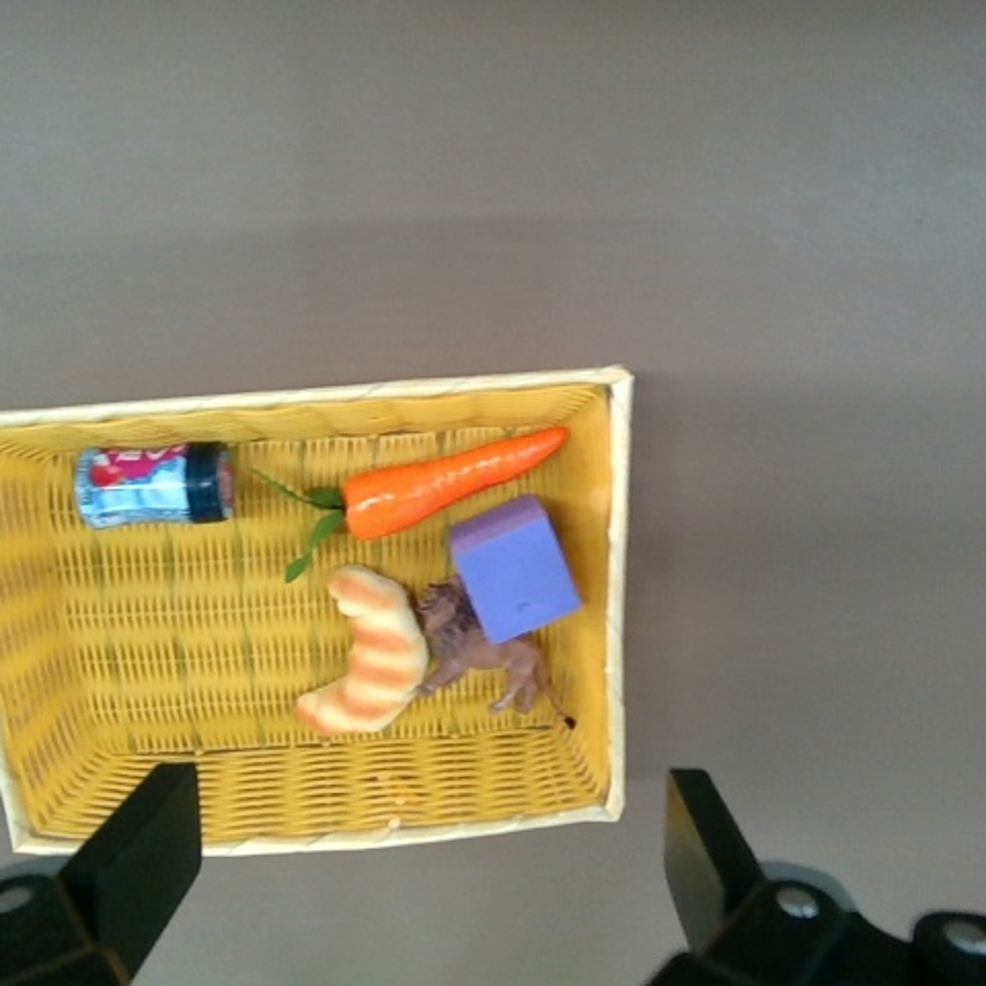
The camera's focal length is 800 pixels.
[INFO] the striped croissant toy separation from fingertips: 34.0 cm
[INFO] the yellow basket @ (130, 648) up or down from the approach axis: down
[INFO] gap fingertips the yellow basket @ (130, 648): 42.9 cm
